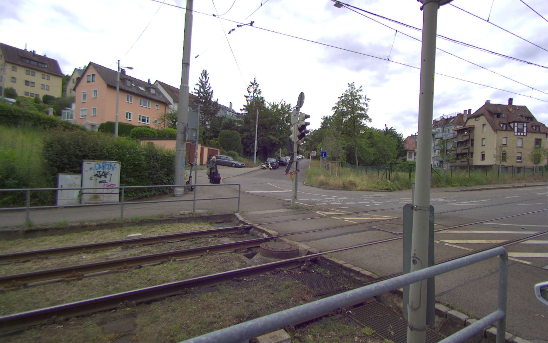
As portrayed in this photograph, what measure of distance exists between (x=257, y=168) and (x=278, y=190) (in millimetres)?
21334

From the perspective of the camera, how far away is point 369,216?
8.52 meters

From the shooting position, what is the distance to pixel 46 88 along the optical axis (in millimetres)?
77580

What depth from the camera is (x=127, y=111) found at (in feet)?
155

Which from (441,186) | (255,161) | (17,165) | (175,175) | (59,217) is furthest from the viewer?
(255,161)

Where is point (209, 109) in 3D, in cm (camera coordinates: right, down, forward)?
(-1416, -1296, 5938)

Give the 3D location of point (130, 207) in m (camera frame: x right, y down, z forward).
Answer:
(-4.55, 1.03, 8.77)

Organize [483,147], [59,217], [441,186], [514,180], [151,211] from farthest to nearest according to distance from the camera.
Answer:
[483,147] → [514,180] → [441,186] → [151,211] → [59,217]

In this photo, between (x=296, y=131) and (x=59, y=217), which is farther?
(x=296, y=131)

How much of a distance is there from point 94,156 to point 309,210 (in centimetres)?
758

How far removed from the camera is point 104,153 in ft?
33.0

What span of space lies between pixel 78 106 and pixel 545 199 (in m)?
57.6

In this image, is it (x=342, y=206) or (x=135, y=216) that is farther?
(x=342, y=206)

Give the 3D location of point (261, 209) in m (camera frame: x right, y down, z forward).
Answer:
(-0.48, 1.15, 9.35)

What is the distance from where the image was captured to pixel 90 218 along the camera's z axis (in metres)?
7.27

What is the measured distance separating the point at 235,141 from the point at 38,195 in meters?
37.0

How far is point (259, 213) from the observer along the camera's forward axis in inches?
348

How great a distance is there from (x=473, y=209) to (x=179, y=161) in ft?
37.0

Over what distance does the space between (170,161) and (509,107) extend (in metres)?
81.0

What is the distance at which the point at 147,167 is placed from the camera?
36.5 ft

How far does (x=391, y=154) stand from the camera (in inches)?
3028

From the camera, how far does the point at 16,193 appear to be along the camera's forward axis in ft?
29.1

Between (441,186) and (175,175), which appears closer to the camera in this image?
(175,175)
